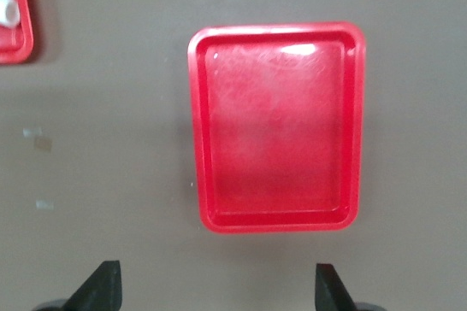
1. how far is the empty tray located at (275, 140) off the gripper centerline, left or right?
The left/right displacement of the empty tray located at (275, 140) relative to the tool tip is 0.068 metres to the right.
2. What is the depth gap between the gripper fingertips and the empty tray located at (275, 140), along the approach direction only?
The forward offset of the empty tray located at (275, 140) from the gripper's fingertips along the tool axis is 0.392 metres.
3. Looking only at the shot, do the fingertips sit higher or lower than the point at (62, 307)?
In the shot, the fingertips appear higher than the point at (62, 307).
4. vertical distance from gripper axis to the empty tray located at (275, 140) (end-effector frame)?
From the hand camera's perspective, the empty tray located at (275, 140) is offset from the gripper centerline by 0.030 metres up.
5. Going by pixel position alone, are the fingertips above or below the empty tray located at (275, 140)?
The fingertips appear below the empty tray located at (275, 140) in the shot.
